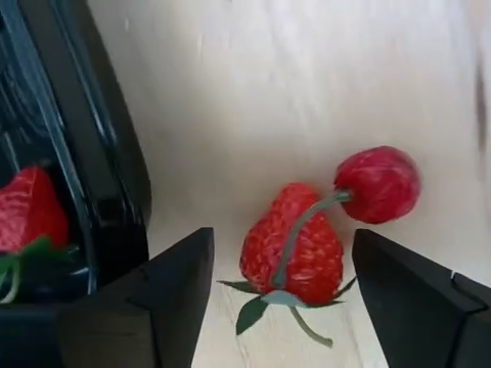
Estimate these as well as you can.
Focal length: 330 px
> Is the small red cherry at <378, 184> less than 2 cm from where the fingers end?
nope
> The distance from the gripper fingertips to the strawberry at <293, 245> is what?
0.7 in
